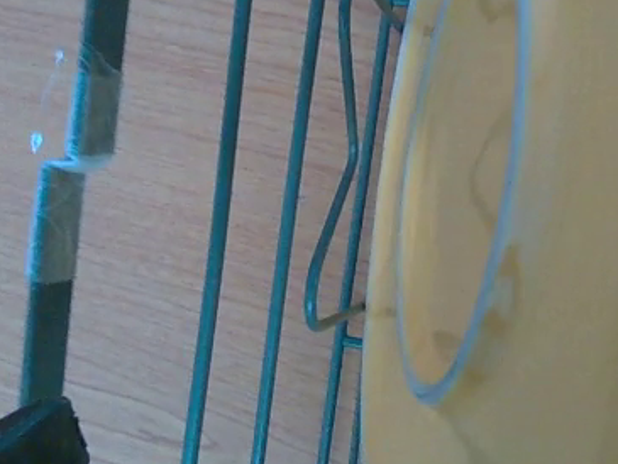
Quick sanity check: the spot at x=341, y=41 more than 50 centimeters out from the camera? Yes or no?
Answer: No.
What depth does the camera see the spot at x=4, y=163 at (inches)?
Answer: 10.8 inches.
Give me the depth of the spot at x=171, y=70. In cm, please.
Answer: 24.5 centimeters.
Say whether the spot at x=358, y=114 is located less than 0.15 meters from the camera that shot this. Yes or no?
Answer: No.
